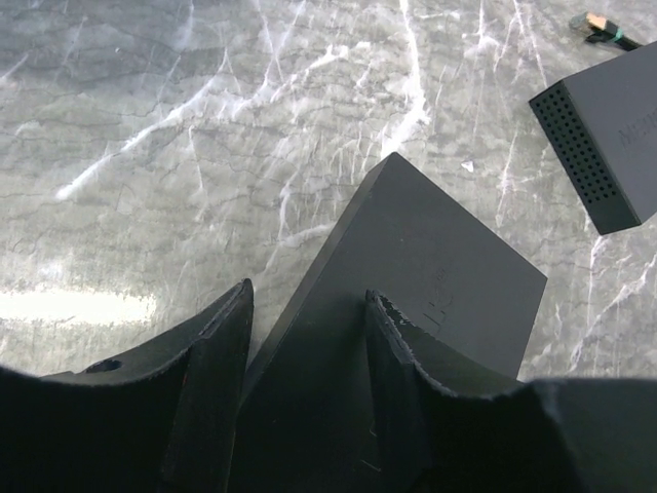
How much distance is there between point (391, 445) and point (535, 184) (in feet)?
0.681

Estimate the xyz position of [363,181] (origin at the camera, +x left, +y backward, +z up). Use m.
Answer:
(-0.017, -0.185, 0.031)

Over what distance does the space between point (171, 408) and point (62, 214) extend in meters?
0.107

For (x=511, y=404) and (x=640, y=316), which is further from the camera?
(x=640, y=316)

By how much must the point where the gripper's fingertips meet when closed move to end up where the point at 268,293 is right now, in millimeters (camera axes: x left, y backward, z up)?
(18, -15, 0)

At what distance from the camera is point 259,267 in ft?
0.544

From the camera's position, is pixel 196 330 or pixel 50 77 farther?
pixel 50 77

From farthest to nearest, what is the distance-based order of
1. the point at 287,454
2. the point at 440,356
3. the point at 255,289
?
the point at 255,289 → the point at 287,454 → the point at 440,356

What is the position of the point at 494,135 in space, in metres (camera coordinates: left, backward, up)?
(-0.100, -0.240, 0.068)

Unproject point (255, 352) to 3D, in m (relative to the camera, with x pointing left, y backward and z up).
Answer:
(0.028, -0.157, -0.041)

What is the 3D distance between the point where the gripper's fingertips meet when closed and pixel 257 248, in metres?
0.034

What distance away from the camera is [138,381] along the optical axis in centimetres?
6.3

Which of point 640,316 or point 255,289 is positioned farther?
point 640,316

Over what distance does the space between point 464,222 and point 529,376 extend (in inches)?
3.66

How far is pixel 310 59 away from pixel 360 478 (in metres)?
0.187

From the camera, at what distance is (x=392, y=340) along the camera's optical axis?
0.095 m

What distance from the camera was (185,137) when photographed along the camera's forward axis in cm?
16.6

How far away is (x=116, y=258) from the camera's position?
14.6 cm

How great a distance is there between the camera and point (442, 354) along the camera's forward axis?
87mm

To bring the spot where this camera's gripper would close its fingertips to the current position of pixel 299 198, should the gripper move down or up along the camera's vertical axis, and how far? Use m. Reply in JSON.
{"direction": "up", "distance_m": 0.040}

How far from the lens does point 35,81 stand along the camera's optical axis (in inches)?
5.86

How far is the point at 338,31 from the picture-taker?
211 millimetres

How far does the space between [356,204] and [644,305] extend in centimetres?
22.0

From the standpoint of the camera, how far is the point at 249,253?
16.6cm

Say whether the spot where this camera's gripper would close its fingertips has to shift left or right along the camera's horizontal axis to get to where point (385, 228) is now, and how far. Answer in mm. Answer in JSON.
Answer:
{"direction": "right", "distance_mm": 30}

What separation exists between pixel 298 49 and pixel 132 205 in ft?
0.367

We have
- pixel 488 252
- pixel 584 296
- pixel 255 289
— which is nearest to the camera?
pixel 255 289
